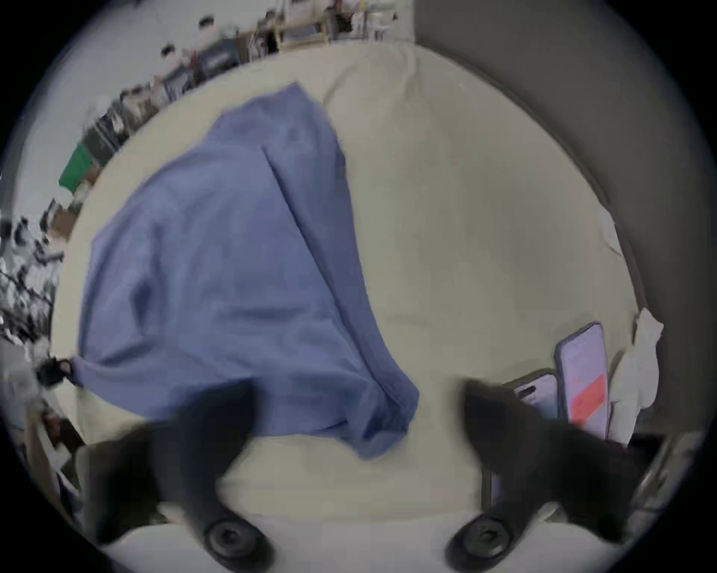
[request] Could you estimate how far the surface at <388, 359> is from the camera, in metres? Leave out the unit.
[reply] 0.143
[request] What's the distance between the surface at <375, 219> and the surface at <514, 300>, in metres? Leave out the unit.
[reply] 0.135
[request] I'd like to know which is nearer the camera: the surface at <204, 271> or the surface at <375, 219>.
[reply] surface at <375, 219>
[request] What's the range from the camera to the surface at <514, 300>, in metres? Leave out the unit.
[reply] 0.144
[request] How far do you reckon the surface at <527, 375> is from the surface at <204, 271>, in metres? Leave out the unit.
[reply] 0.339
[request] Estimate how far from the lens the surface at <477, 242> is. In metres, please. Leave out the unit.
[reply] 0.161
[request] Work out how far the surface at <527, 375> is from the camera's viewpoint. In metres, please. Leave out the unit.
[reply] 0.124
